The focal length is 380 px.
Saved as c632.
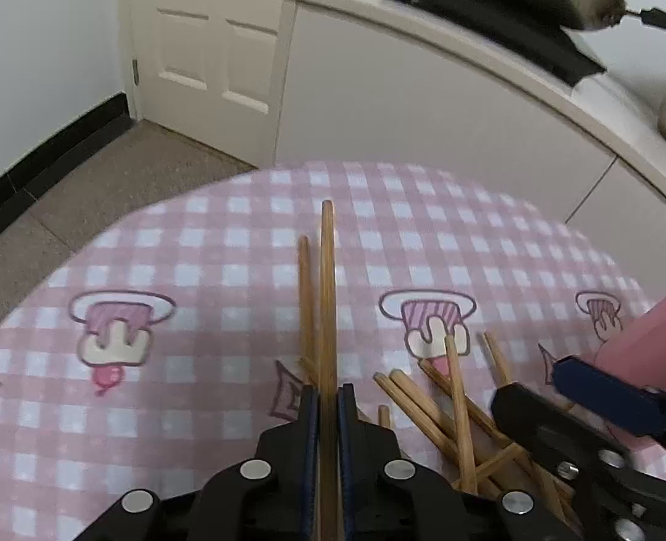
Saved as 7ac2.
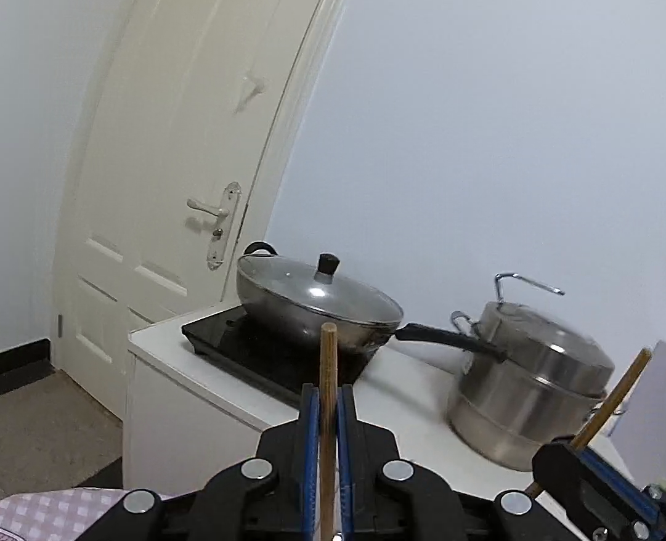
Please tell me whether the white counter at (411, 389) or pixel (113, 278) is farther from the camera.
Pixel (113, 278).
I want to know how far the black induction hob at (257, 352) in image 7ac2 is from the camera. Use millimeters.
582 mm.
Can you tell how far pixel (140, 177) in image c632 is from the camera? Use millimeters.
1159 mm.
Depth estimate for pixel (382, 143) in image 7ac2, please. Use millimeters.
881 mm.
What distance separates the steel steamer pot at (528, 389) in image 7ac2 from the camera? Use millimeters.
504 mm.
